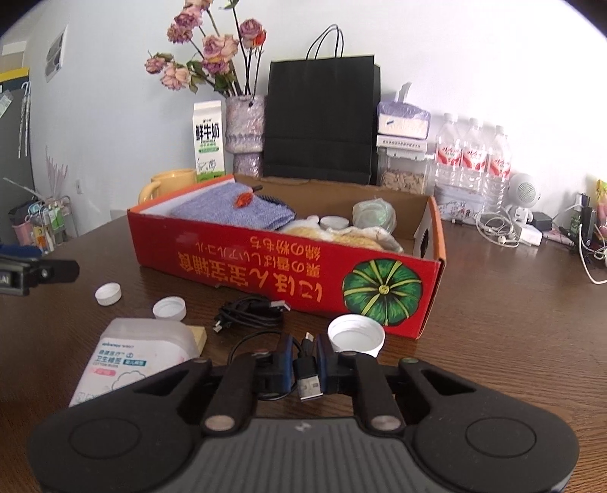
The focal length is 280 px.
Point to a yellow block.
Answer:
(197, 336)

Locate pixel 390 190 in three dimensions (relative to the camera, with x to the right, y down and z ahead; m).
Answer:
(0.122, -0.118, 0.376)

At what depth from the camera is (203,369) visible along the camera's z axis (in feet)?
0.26

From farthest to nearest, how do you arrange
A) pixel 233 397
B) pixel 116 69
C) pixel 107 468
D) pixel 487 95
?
pixel 116 69 > pixel 487 95 > pixel 233 397 > pixel 107 468

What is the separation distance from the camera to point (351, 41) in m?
0.52

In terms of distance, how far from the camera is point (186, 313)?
0.23 meters

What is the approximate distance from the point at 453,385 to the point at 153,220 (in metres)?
0.29

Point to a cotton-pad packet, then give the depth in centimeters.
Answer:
(133,355), 13.1 centimeters

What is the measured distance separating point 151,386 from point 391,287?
0.553 ft

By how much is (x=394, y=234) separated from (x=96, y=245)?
48.5 centimetres

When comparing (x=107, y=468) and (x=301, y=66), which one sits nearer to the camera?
(x=107, y=468)

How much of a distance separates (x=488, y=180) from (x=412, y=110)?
24.3 cm

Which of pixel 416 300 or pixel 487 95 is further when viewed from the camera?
pixel 487 95

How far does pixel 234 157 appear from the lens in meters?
0.67

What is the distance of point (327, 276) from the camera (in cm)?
21.4

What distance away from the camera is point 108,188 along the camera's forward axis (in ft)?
3.60

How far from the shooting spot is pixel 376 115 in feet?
1.65

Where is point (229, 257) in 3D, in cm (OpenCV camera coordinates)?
(-6.6, -1.4, 24.2)

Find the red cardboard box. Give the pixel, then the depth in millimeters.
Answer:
[288,266], 222 millimeters

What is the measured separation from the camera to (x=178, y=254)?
26.9 centimetres

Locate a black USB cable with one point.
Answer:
(308,381)
